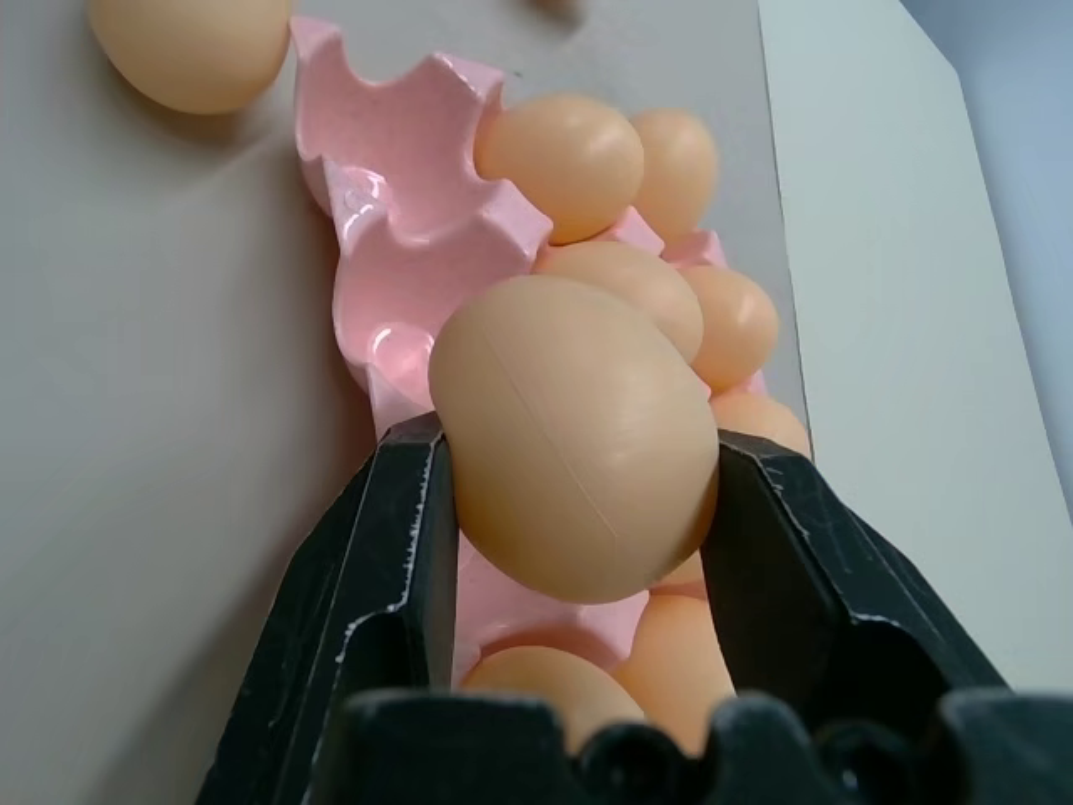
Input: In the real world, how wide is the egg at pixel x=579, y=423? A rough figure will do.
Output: Roughly 3 centimeters.
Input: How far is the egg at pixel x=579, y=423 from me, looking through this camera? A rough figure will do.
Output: Roughly 8 centimeters.
